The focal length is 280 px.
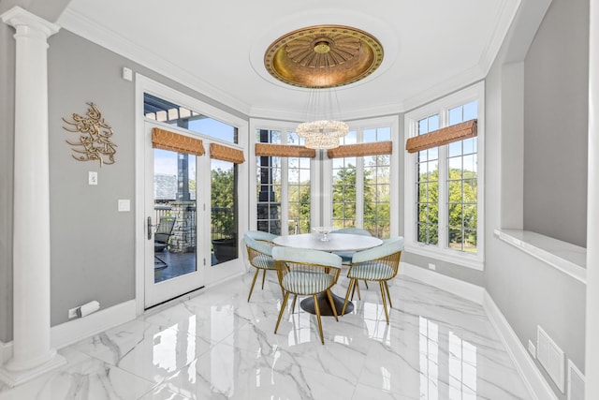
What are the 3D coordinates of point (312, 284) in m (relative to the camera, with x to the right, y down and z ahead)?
(0.11, 0.74, 2.49)

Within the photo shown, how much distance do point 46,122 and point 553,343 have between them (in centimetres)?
355

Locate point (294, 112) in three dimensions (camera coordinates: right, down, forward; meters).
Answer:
(-0.09, -1.52, 4.97)

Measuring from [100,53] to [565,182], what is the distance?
403 cm

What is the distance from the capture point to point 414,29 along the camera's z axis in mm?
2633

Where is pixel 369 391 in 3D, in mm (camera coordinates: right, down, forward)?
(450, 1233, 1836)

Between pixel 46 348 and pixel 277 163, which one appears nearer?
pixel 46 348

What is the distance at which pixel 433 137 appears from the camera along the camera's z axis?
3.82 meters

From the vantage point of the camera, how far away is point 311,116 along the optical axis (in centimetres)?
504

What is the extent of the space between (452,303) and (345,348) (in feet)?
5.50

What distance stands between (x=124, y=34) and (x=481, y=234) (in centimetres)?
432

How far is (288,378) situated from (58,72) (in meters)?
2.98

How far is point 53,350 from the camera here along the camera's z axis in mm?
2135

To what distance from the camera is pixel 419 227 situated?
4340 mm

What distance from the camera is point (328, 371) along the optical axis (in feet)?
6.70

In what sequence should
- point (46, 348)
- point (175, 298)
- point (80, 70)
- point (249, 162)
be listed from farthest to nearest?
point (249, 162)
point (175, 298)
point (80, 70)
point (46, 348)

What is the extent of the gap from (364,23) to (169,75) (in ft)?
7.30

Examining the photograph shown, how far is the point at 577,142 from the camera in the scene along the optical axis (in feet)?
6.55

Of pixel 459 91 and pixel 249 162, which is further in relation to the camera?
pixel 249 162

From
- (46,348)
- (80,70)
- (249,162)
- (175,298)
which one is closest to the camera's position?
(46,348)

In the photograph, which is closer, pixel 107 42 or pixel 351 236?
pixel 107 42

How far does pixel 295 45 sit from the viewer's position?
9.46 feet

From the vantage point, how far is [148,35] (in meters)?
2.72
